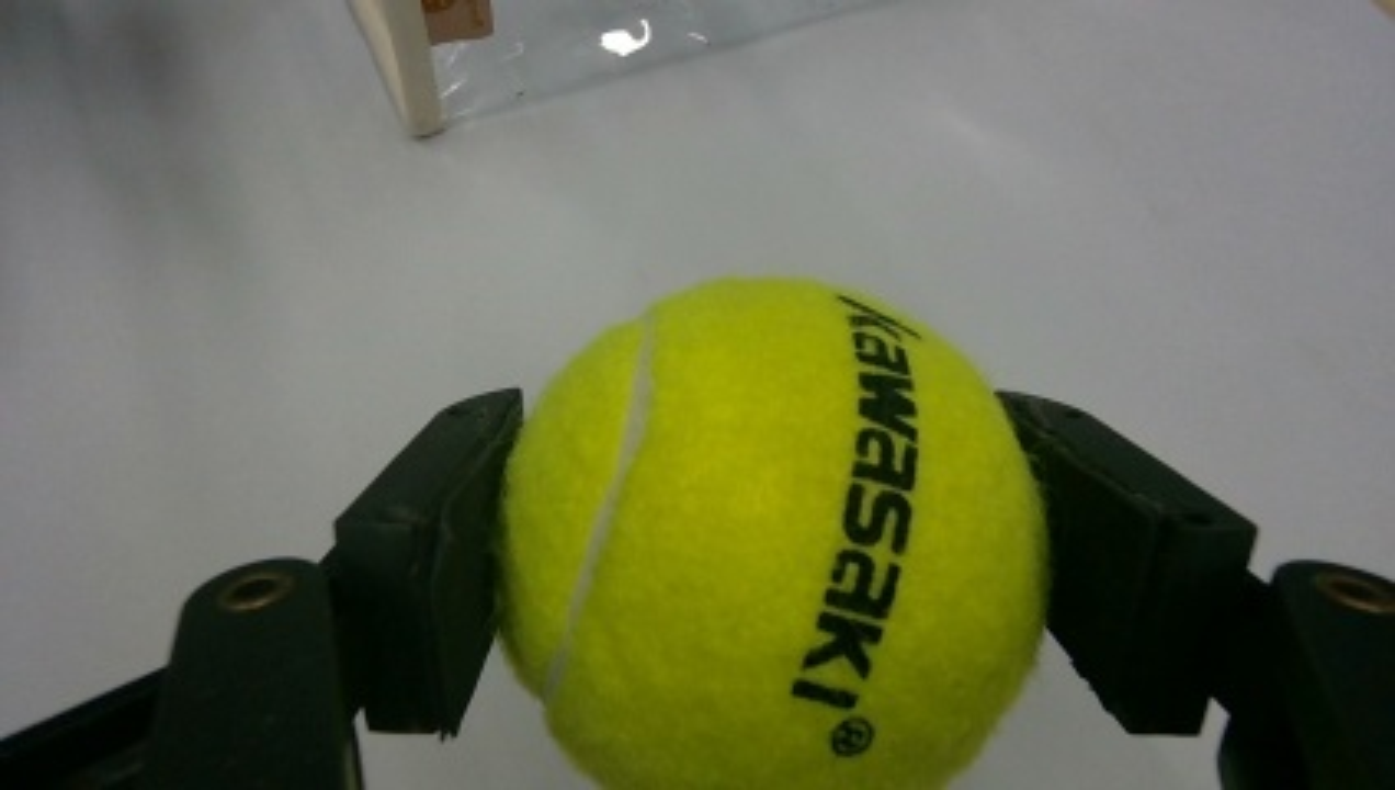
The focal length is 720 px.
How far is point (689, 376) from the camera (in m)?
0.07
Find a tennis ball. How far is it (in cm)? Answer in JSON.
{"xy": [771, 544], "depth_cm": 6.4}
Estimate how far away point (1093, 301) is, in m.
0.20
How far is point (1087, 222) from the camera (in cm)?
21.5
